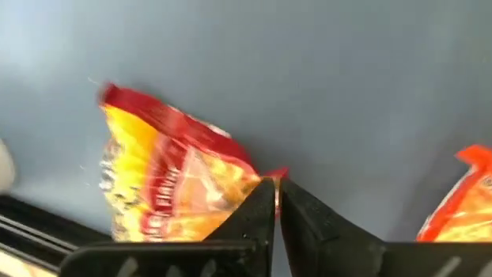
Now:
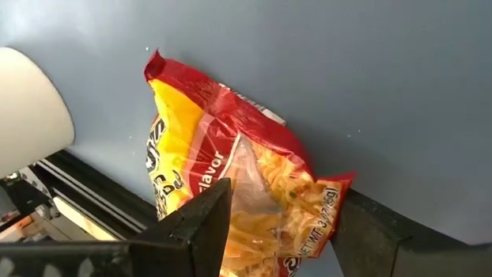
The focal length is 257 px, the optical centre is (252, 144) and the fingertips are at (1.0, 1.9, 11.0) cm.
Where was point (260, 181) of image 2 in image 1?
[214, 187]
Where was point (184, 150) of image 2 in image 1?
[143, 168]
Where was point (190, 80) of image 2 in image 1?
[144, 105]
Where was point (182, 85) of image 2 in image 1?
[137, 110]
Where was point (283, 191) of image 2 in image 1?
[236, 191]
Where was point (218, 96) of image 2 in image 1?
[171, 118]
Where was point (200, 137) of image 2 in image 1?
[156, 154]
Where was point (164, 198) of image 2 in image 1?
[122, 215]
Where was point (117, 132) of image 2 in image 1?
[66, 166]
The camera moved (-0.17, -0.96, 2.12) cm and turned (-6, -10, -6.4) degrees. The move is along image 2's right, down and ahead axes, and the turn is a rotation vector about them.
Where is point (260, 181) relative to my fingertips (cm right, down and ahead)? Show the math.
Same point in image 1: (214, 187)
Lens distortion: small
With the camera's turn undone = (214, 187) rotated by (6, 10, 6.4) degrees = (256, 157)
Disparity in y = 157 − 181 = -24 px
Pixels from centre = 157 − 144 = 13 px
Depth = (focal length × move down − pixels from centre × move ahead) / disparity = (257 × (-0.96) − 13 × 2.12) / (-24) = (-246.72 − 27.56) / (-24) = -274.28 / (-24) = 11.4 cm
Right of the camera = (x − centre x) × depth / focal length = (260 − 252) × 11.4 / 257 = 0.4 cm
Down from the camera = (y − centre y) × depth / focal length = (181 − 144) × 11.4 / 257 = 1.6 cm
From the fingertips = (right, down, depth) − fingertips = (0.4, 1.6, 11.4) − (1.0, 1.9, 11.0) = (-0.6, -0.3, 0.4) cm
Would the fingertips close on that exact spot? maybe
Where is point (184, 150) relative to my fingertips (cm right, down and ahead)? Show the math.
Same point in image 1: (143, 168)
Lens distortion: small
With the camera's turn undone = (143, 168) rotated by (6, 10, 6.4) degrees = (192, 131)
Disparity in y = 131 − 150 = -19 px
Pixels from centre = 131 − 144 = -13 px
Depth = (focal length × move down − pixels from centre × move ahead) / disparity = (257 × (-0.96) − (-13) × 2.12) / (-19) = (-246.72 − (-27.56)) / (-19) = -219.16 / (-19) = 11.5 cm
Right of the camera = (x − centre x) × depth / focal length = (184 − 252) × 11.5 / 257 = -3.0 cm
Down from the camera = (y − centre y) × depth / focal length = (150 − 144) × 11.5 / 257 = 0.3 cm
From the fingertips = (right, down, depth) − fingertips = (-3.0, 0.3, 11.5) − (1.0, 1.9, 11.0) = (-4.0, -1.6, 0.5) cm
Would the fingertips close on that exact spot? maybe
